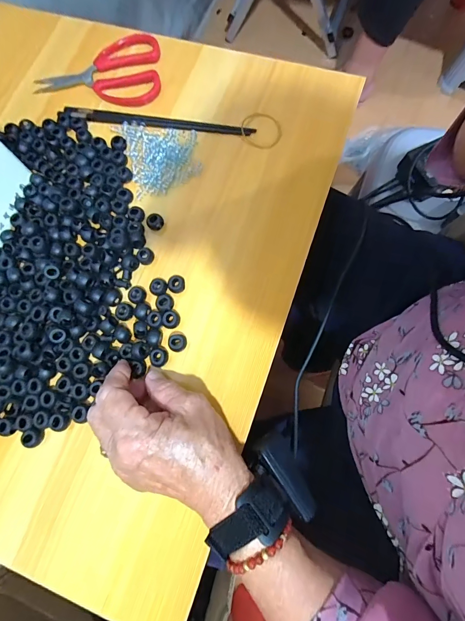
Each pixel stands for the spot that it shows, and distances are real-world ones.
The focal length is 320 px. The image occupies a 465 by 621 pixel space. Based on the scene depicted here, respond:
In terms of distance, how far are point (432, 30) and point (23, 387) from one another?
1.706 metres

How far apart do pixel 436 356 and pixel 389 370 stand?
0.198 feet

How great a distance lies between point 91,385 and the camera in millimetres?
301

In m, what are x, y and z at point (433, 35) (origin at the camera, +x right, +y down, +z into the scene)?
(0.767, -1.046, 1.221)

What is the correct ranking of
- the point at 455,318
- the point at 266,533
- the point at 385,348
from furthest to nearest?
the point at 385,348 > the point at 455,318 > the point at 266,533

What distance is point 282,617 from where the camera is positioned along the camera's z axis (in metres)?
0.206

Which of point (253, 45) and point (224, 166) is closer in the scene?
point (224, 166)

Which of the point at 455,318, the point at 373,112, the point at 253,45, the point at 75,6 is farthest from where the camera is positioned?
the point at 253,45

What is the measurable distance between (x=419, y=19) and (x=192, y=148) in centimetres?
135.8

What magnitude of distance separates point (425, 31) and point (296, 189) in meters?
1.399

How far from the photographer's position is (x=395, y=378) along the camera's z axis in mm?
302

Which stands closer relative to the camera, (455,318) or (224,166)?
(455,318)

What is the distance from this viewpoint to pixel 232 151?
0.371 meters

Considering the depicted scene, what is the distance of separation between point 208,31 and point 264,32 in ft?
0.703

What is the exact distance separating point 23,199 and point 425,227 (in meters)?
0.596

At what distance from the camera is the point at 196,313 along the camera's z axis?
32.4 cm

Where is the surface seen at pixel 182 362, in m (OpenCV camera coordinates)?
(-0.049, 0.051, 0.312)

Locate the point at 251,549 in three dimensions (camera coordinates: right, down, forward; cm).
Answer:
(1.3, 16.4, 22.0)

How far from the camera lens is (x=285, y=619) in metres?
0.206

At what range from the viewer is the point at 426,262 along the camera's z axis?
0.399 metres

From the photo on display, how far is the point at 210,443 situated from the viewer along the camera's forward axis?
236 mm

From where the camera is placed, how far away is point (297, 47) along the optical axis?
124.0 centimetres

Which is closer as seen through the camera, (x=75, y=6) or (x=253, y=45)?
(x=75, y=6)
